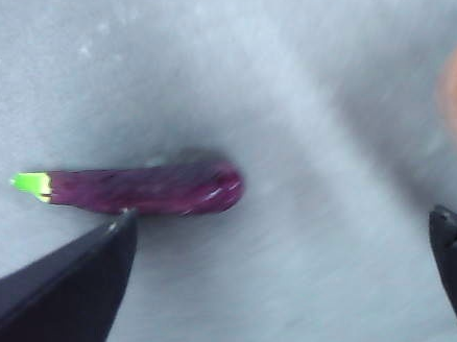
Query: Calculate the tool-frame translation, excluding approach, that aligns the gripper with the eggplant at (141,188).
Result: left 109 mm, down 96 mm
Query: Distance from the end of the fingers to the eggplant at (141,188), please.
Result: 251 mm
